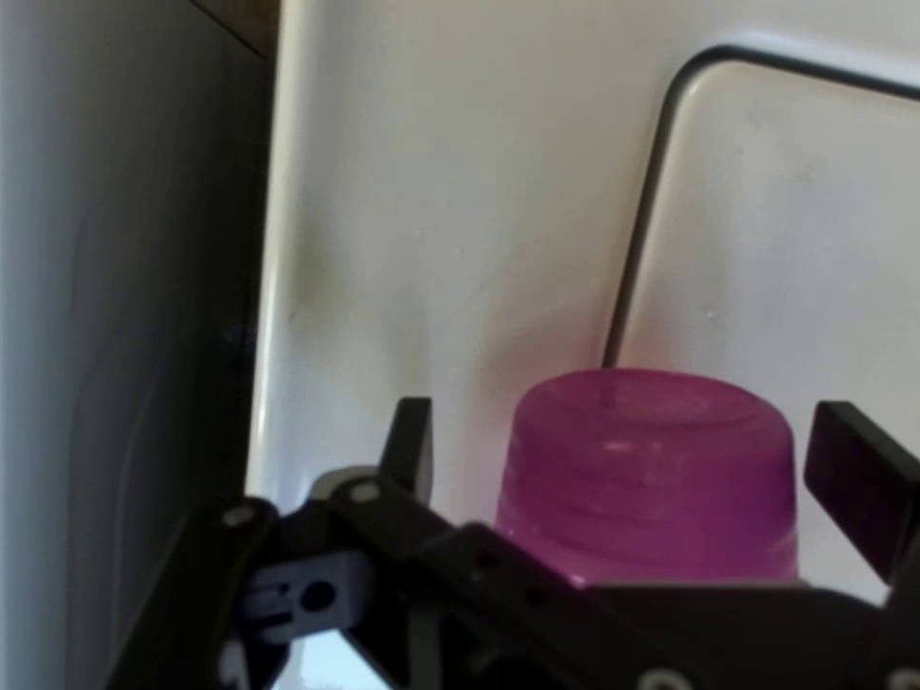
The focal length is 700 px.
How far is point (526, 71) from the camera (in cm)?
15.1
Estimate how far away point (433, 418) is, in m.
0.17
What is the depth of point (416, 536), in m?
0.10
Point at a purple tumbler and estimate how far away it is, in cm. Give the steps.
Position in the image: (648, 482)
Opposite edges: (503, 478), (793, 473)
Size in the image = √((793 − 503)² + (478 − 473)²) = 290 px
Physical size ≈ 6.3 cm
Depth = focal length × physical size ÷ size in the image = 700 × 6.3 ÷ 290 = 15.2 cm
